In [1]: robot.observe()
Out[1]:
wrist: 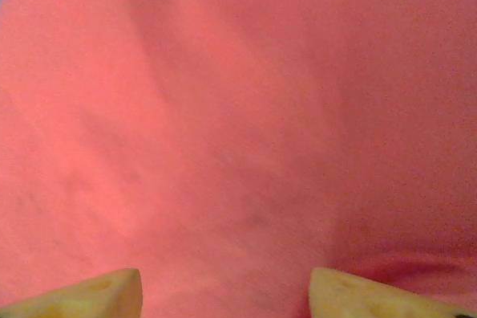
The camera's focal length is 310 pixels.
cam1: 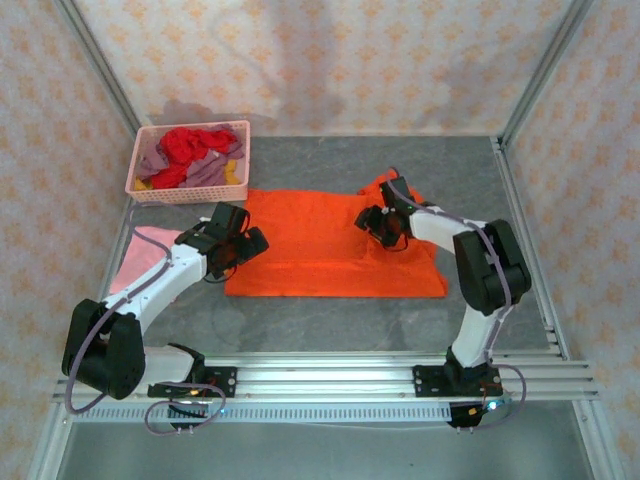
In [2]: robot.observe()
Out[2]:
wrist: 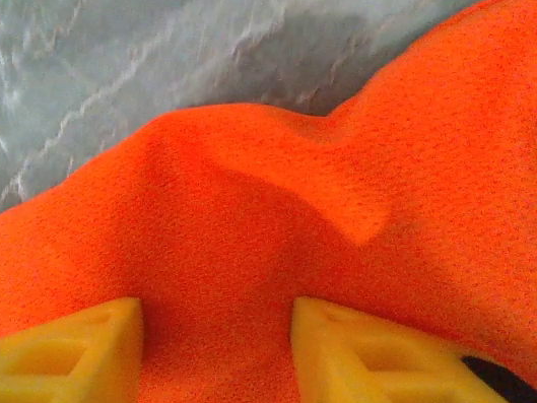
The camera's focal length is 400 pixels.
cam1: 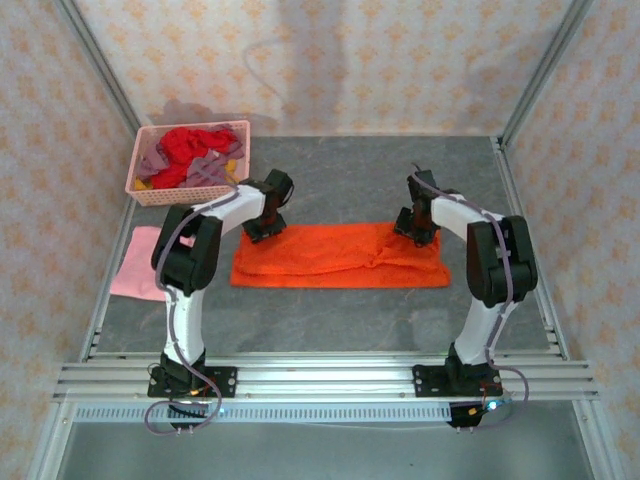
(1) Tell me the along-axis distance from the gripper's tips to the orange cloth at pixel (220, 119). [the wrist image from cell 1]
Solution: 0.039 meters
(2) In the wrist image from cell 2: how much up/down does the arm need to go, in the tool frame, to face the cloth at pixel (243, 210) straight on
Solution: 0.026 meters up
